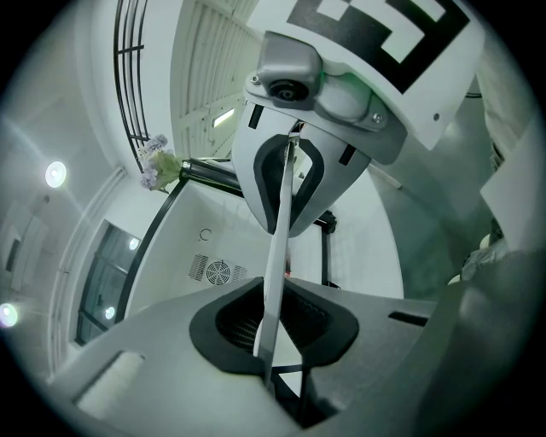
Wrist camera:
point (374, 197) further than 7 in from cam yep
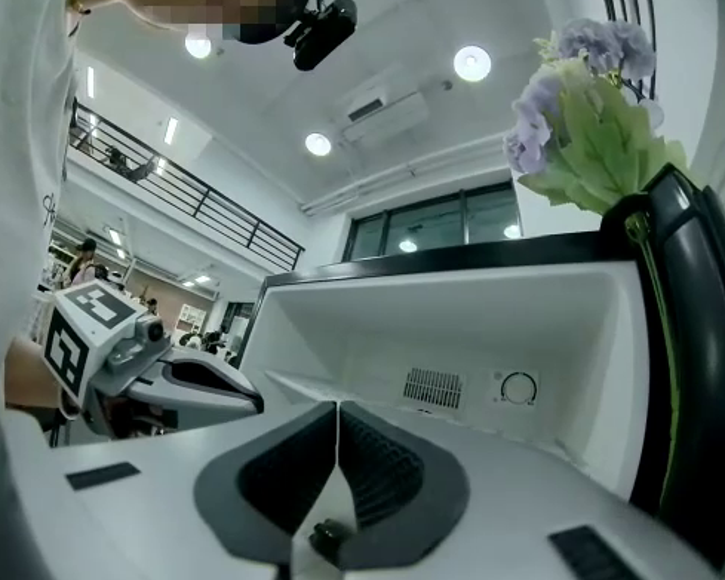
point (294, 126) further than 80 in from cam yep
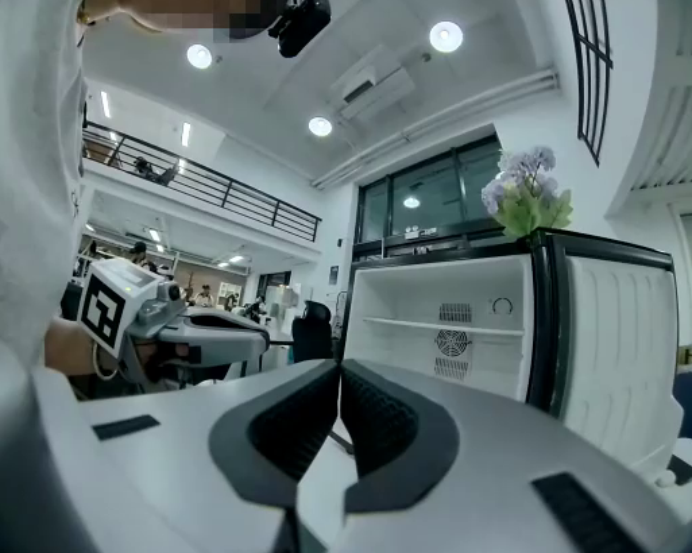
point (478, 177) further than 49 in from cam yep
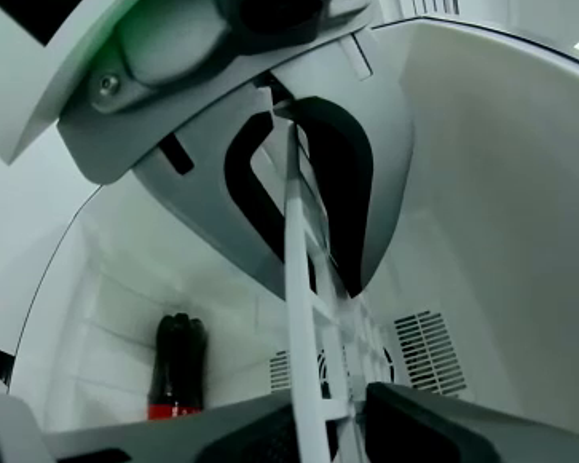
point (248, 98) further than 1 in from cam yep
